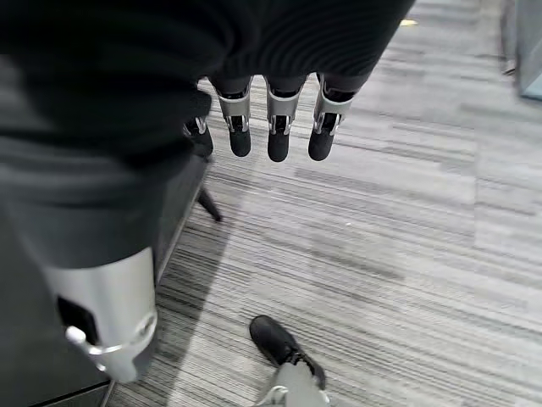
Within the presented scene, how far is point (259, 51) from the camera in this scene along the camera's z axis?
7.4 cm

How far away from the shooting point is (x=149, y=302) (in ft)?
0.271

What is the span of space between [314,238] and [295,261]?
7.4 centimetres

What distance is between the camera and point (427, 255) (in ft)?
1.974

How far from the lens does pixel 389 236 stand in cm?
62.9

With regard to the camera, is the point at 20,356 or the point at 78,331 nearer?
the point at 78,331

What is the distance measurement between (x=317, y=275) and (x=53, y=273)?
59.7 cm

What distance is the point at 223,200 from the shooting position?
28.69 inches

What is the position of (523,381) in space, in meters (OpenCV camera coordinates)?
(0.499, 0.313, 0.494)

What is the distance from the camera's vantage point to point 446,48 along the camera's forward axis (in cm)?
81.4

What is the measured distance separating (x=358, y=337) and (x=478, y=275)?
11.29 inches

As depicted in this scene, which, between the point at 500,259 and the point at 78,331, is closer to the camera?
the point at 78,331

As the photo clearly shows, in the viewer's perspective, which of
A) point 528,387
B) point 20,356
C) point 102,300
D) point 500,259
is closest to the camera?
point 102,300

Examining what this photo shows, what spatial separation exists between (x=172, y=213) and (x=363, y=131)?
582 millimetres

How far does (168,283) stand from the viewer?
663 millimetres

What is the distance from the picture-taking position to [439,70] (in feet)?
2.580

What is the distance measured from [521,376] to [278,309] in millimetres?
474

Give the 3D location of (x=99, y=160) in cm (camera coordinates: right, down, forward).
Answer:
(-3.3, -1.1, 5.5)

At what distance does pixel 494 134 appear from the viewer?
688 mm

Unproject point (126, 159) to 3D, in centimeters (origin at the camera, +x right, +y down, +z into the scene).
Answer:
(-2.9, -1.2, 5.9)

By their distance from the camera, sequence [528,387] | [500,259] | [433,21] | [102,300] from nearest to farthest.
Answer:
[102,300], [528,387], [500,259], [433,21]

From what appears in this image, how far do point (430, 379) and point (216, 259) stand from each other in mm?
507

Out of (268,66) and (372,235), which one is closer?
(268,66)
